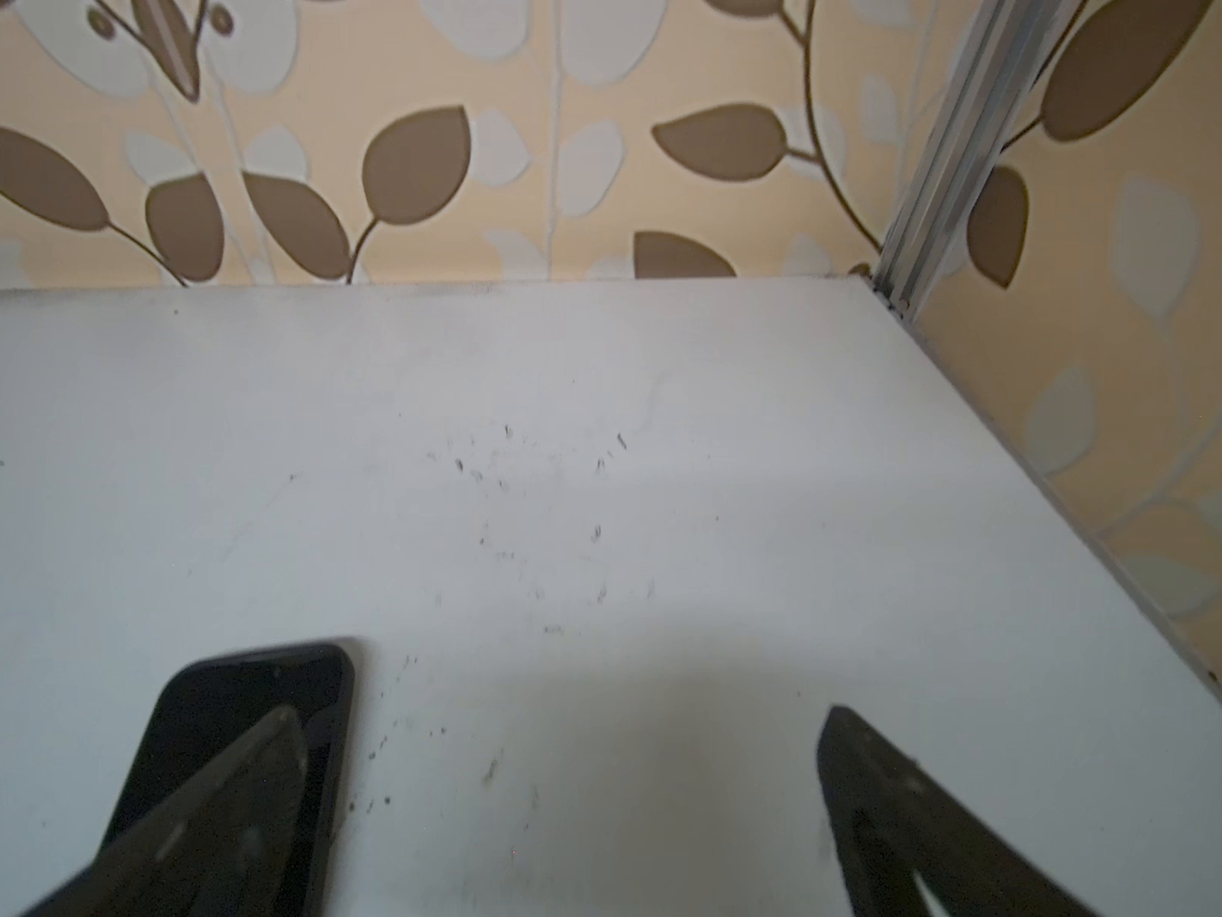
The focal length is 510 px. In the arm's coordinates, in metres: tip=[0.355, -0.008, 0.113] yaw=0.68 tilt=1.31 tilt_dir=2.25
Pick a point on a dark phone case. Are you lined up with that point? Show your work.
Dark phone case: at (223, 692)
Spot straight below the gripper: (553, 883)
Error right in the image ≈ -0.132 m
Error up in the image ≈ 0.055 m
Image right, in the arm's axes = (cos(yaw), sin(yaw)) = (cos(0.68), sin(0.68)) = (0.778, 0.629)
Image up, in the arm's axes = (-sin(yaw), cos(yaw)) = (-0.629, 0.778)
Move = error right × image right + error up × image up = -0.132 × (0.778, 0.629) + 0.055 × (-0.629, 0.778) = (-0.137, -0.040) m
Target = tip + move = (0.355, -0.008) + (-0.137, -0.040) = (0.218, -0.048) m
Distance to move = √((-0.137)² + (-0.040)²) = 0.143 m
Lined up (within 0.02 m)? 0.143 ≥ 0.02, so no
